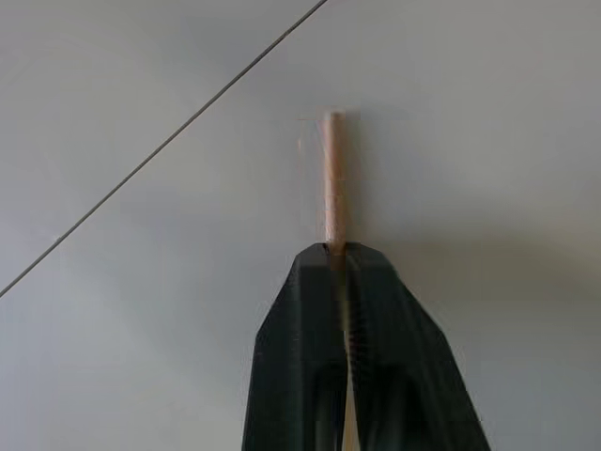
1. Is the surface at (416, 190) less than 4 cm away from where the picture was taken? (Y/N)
N
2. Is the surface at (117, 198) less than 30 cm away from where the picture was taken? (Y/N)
Y
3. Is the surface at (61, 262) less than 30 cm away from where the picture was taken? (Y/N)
Y
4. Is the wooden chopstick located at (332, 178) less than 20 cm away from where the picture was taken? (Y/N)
Y
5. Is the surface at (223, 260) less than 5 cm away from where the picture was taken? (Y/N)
N
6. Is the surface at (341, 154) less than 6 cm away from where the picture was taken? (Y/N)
N
